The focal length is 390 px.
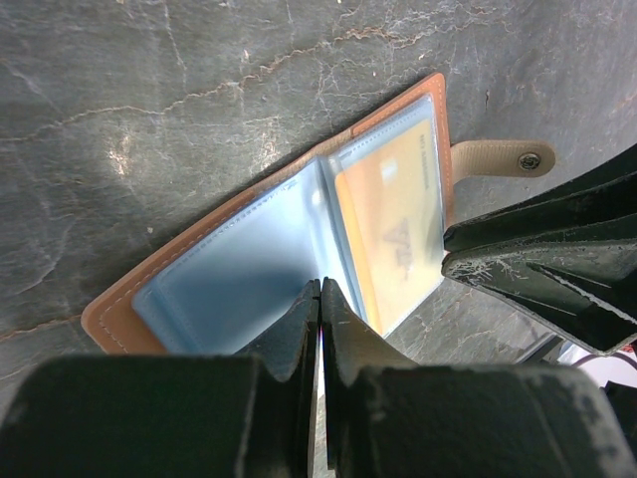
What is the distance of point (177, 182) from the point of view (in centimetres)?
10.7

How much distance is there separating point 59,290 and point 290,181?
0.234 feet

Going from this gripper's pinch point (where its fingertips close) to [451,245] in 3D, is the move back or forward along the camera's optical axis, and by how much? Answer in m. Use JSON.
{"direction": "forward", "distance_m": 0.044}

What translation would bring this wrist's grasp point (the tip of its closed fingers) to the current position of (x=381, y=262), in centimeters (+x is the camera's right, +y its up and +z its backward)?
(2.6, 1.0, -1.8)

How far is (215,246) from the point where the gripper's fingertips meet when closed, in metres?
0.048

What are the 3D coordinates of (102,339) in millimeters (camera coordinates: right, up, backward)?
(-58, -26, -102)

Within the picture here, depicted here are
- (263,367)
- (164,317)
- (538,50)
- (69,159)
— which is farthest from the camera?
(538,50)

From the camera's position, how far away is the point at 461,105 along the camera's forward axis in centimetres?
19.1

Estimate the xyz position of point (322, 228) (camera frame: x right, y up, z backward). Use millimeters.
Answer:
(-1, 4, -144)

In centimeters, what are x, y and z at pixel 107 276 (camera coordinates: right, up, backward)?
(-5.7, -0.9, -10.2)

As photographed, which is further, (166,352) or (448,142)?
(448,142)

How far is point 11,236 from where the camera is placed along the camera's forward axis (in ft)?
0.279

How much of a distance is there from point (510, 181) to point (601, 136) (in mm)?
200

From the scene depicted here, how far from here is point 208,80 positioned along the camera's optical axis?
10.4cm

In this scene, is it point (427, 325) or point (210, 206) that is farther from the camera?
point (427, 325)

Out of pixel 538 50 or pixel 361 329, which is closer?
pixel 361 329

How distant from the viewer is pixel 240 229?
0.396 feet

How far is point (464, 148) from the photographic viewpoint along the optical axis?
19.2 cm

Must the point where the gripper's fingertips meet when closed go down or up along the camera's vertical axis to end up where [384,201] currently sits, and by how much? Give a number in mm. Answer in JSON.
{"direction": "up", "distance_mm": 35}

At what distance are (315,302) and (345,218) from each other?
0.128 ft

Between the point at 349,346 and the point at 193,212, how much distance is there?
0.060 metres

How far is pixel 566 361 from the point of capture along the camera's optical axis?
22.96 inches

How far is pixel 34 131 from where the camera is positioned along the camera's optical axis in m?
0.082

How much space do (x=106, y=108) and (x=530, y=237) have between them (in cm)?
15.9

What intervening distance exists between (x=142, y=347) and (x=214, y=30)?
88 millimetres

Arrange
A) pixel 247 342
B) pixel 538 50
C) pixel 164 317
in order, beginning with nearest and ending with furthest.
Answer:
pixel 164 317
pixel 247 342
pixel 538 50

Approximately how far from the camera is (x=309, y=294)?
127mm
